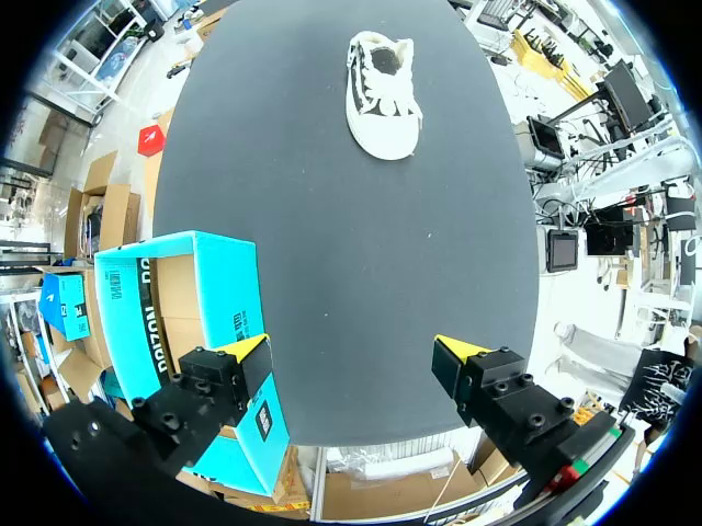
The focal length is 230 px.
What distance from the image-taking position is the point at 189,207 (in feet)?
1.01

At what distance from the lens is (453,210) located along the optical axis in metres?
0.32

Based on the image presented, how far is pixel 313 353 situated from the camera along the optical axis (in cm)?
31.4

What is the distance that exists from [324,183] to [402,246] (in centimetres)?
13.9

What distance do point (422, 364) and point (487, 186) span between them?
0.30m

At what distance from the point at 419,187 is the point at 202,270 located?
0.29 meters

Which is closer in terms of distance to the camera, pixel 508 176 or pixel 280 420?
pixel 280 420

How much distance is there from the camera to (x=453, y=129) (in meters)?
0.32

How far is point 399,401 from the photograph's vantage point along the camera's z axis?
1.044 feet

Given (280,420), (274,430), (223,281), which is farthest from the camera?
(280,420)

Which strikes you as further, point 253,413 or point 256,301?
point 256,301

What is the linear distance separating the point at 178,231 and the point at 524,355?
0.66m

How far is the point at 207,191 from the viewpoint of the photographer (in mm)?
307

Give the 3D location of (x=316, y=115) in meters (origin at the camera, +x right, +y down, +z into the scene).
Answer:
(-0.058, -0.221, 0.311)

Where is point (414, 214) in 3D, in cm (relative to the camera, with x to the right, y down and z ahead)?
(8.6, -6.1, 31.6)

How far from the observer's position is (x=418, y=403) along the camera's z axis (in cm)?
31.9

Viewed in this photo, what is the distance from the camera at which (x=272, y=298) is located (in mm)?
311

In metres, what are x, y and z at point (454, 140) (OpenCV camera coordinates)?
(0.165, -0.190, 0.318)

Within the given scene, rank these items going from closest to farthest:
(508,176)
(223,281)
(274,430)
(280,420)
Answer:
(223,281)
(274,430)
(280,420)
(508,176)

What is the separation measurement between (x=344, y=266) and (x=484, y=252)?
216 mm

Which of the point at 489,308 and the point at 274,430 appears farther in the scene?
the point at 489,308

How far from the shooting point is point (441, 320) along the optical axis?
319 millimetres

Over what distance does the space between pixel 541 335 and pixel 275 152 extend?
68.85 inches
